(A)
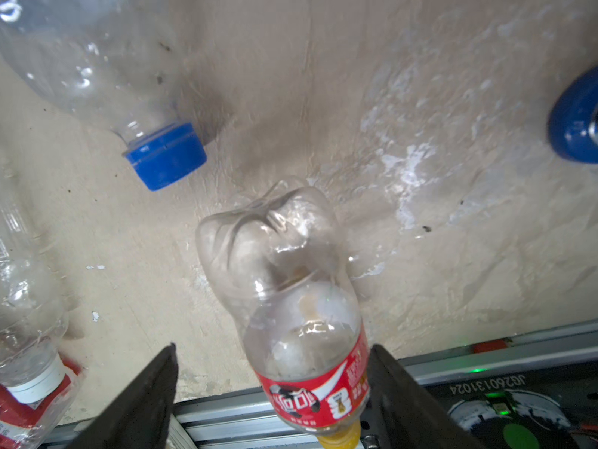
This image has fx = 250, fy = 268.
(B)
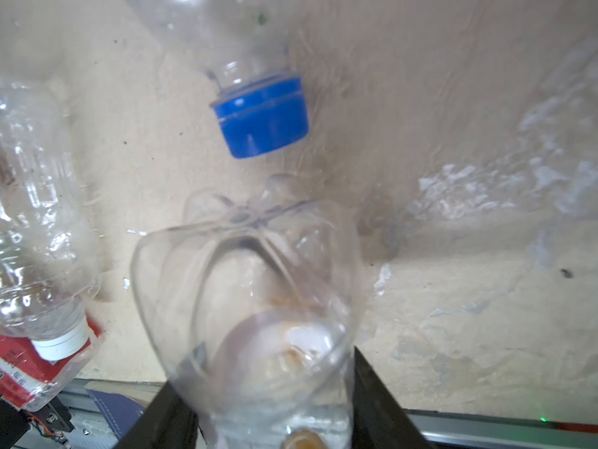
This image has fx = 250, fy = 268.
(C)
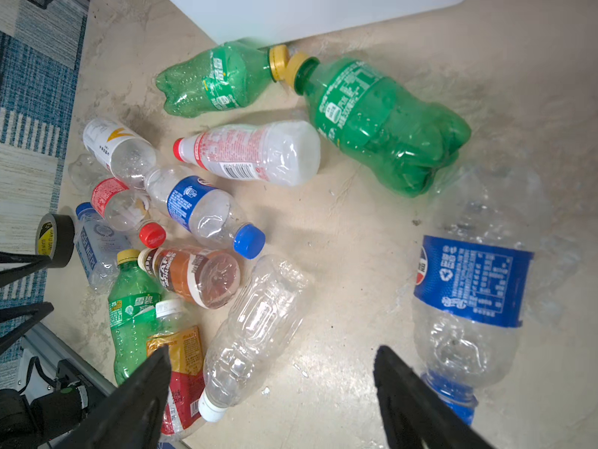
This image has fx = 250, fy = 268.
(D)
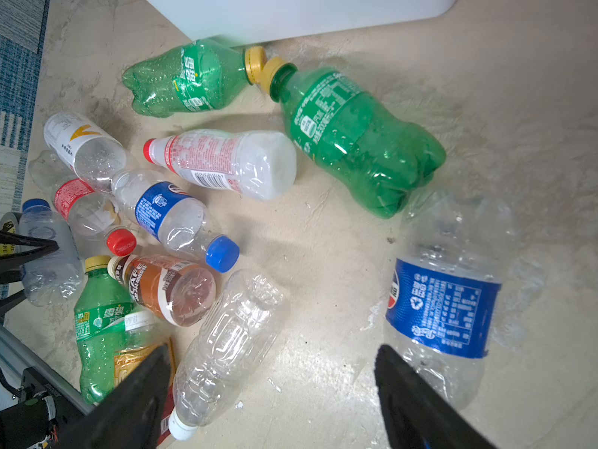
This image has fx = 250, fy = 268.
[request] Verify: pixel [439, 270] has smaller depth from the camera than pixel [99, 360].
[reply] Yep
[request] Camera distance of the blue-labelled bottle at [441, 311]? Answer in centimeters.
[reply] 15.2 cm
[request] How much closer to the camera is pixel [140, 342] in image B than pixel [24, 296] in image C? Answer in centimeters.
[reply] 32.8 cm
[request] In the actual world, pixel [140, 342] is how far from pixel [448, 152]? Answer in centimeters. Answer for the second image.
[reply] 24.9 cm
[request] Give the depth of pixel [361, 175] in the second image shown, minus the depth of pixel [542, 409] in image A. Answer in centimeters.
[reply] -6.1 cm
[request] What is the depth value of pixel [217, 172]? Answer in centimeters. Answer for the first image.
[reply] 13.4 cm
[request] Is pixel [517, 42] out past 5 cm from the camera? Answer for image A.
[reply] Yep
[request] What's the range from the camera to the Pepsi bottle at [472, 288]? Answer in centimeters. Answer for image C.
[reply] 15.5 cm
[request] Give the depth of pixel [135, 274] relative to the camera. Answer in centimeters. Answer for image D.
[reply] 24.8 cm
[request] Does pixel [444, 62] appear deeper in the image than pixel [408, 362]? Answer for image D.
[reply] Yep
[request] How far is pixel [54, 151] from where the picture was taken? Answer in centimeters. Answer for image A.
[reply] 13.2 cm
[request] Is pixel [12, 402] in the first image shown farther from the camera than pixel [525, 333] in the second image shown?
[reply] Yep
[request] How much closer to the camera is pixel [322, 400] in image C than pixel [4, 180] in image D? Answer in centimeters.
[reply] 24.5 cm
